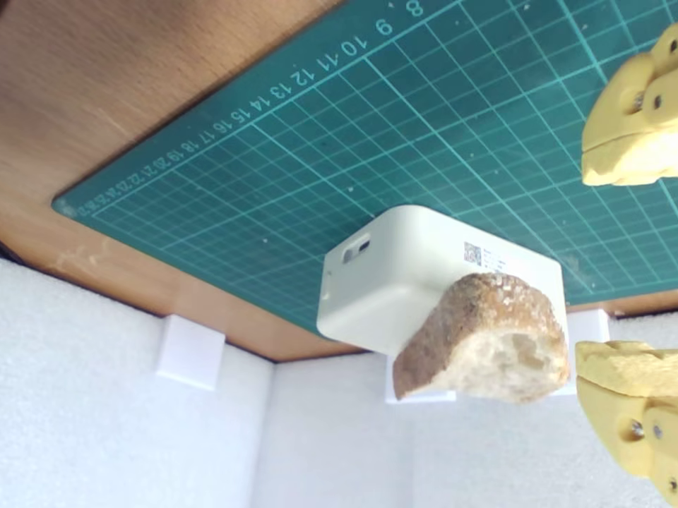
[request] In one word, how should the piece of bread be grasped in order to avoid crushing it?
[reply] Gently
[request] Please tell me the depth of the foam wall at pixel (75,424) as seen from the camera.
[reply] 470mm
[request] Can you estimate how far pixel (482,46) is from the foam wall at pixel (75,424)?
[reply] 462mm
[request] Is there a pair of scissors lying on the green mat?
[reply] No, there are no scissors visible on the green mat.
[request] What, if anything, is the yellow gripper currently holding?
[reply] The gripper is not holding anything.
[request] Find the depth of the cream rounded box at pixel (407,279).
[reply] 293mm
